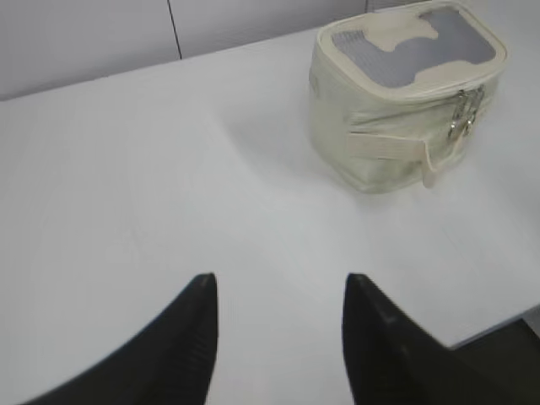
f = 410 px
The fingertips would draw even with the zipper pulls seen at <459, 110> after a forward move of 29.9 cm.
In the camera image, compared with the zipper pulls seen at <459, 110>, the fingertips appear lower.
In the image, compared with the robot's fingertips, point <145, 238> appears higher.
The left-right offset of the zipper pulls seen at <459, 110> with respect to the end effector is 17.6 cm right.
